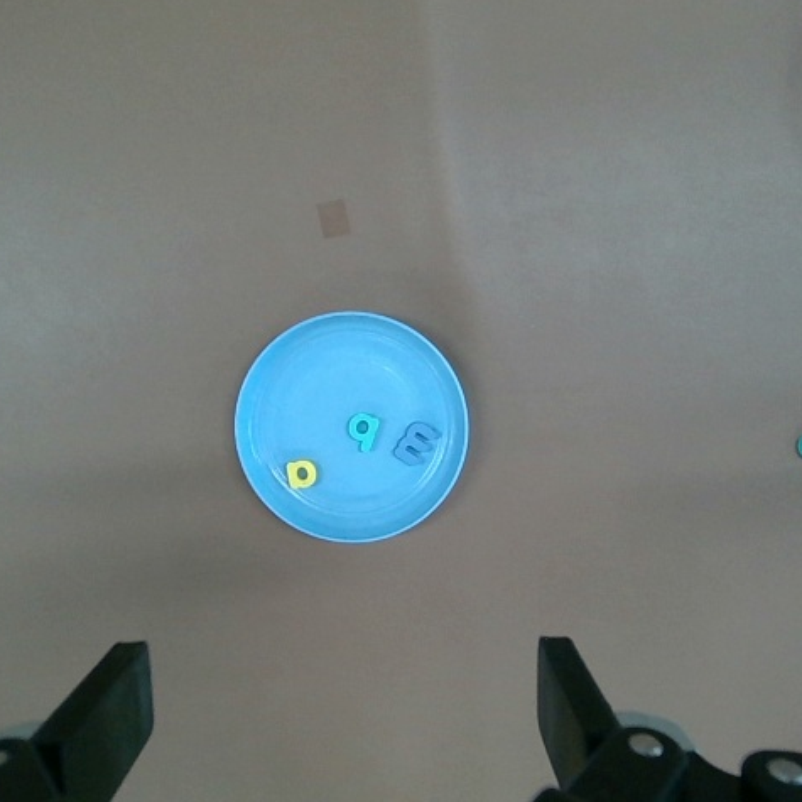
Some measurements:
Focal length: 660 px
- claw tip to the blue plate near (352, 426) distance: 41cm
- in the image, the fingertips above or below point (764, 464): below
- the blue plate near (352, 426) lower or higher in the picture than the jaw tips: higher
